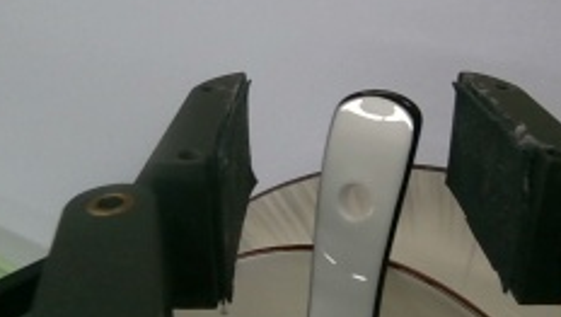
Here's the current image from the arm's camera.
the white ceramic soup spoon at (354, 245) vs the spot at pixel (492, 32), which is further away -> spot at pixel (492, 32)
Estimate the camera's range to the spot at pixel (59, 160). I need it in mm. Digits only. -> 263
in the picture how much farther away the spot at pixel (344, 134) is than the spot at pixel (64, 255)
I need it in mm. Digits only. -> 34
The spot at pixel (342, 180) and the spot at pixel (211, 240): which one is nearer to the camera? -> spot at pixel (211, 240)
Where along the depth axis is the spot at pixel (88, 131), counting from the camera? I need it in mm. Digits only. -> 262
